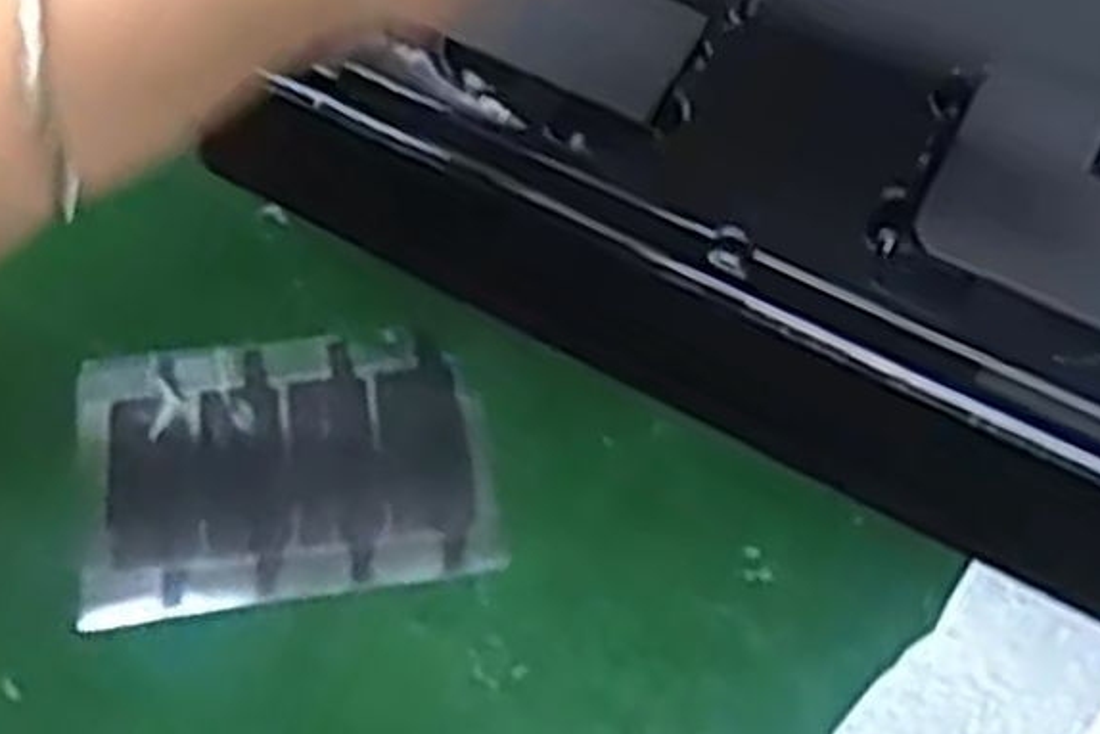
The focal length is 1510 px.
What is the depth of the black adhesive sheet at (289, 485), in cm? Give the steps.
Edges: (88, 498), (483, 439)
Physical size ≈ 9.4 cm
Size in the image = √((483 - 88)² + (498 - 439)²) = 399 px
Depth = focal length × physical size / size in the image = 1510 × 9.4 / 399 = 35.6 cm
